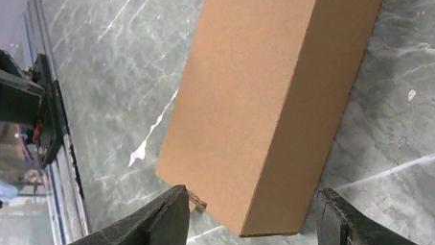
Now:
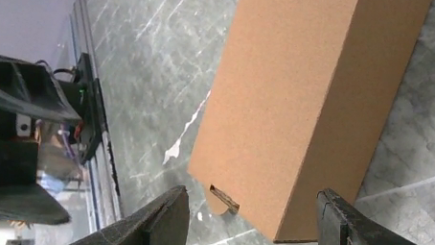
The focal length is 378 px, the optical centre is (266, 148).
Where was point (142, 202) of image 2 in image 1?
[108, 204]
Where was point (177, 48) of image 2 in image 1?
[140, 51]
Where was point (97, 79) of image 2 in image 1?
[56, 81]
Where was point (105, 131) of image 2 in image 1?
[67, 134]
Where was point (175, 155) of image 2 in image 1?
[141, 157]
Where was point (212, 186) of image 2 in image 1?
hidden
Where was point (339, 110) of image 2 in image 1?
[296, 114]
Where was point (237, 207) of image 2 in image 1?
[204, 205]
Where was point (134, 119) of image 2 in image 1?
[97, 122]
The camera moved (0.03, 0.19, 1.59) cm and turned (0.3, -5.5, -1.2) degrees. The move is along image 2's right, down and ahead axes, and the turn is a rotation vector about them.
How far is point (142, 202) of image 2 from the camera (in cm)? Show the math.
Match in image 1: (108, 204)
Lens distortion: small
Without the rotation = (108, 204) rotated by (-0.3, 5.5, 1.2) degrees = (148, 201)
Disparity in x = 148 − 142 = 6 px, too small to triangulate
Depth by eye ≈ 40.5 cm
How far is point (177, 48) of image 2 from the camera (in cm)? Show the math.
Match in image 1: (140, 51)
Lens distortion: small
Without the rotation = (140, 51) rotated by (-0.3, 5.5, 1.2) degrees = (181, 53)
Disparity in y = 53 − 48 = 5 px, too small to triangulate
Depth by eye ≈ 39.0 cm
